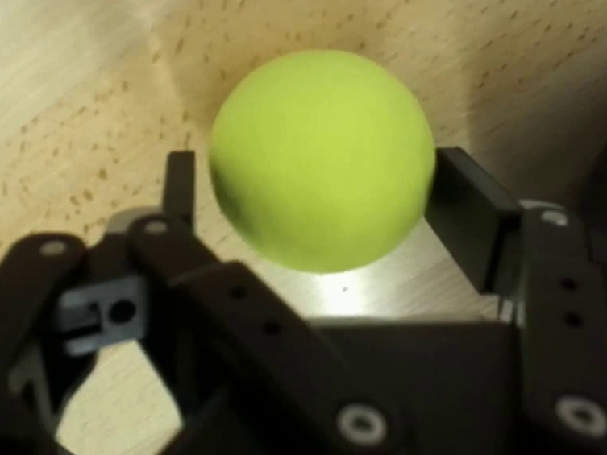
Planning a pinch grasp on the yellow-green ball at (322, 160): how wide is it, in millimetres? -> It measures about 57 millimetres.
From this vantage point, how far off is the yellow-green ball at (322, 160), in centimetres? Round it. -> The yellow-green ball at (322, 160) sits about 14 centimetres away.
